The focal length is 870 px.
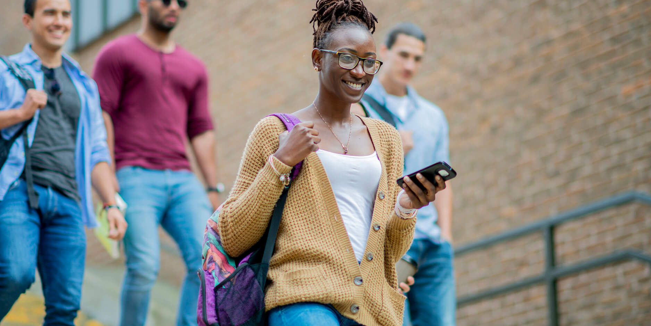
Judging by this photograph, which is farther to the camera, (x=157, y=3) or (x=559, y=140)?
(x=559, y=140)

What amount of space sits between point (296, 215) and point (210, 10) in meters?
11.2

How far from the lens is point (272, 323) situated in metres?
3.00

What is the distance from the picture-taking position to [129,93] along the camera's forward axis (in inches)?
217

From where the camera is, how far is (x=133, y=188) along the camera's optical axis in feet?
17.2

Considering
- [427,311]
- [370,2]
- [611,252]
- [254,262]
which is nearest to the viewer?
[254,262]

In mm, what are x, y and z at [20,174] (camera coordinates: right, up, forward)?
(-1542, -56, 4367)

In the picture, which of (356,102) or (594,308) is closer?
(356,102)

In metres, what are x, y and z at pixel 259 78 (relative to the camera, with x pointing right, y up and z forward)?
(-0.97, 1.23, 12.78)

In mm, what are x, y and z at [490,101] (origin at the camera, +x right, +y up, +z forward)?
(1812, 681, 9652)

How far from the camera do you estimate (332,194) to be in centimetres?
318

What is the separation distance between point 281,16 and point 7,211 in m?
8.66

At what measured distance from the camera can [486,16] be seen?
9810 mm

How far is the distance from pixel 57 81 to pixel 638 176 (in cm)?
566

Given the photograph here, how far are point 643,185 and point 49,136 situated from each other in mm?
5731

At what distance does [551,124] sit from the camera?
9.03 metres

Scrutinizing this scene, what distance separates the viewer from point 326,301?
9.88 ft

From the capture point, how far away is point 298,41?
40.1ft

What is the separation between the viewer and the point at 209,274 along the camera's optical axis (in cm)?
306

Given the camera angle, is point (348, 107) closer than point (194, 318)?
Yes

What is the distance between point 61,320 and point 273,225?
1830mm

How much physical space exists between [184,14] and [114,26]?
168cm

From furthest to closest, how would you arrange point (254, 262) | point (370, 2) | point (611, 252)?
point (370, 2) > point (611, 252) > point (254, 262)
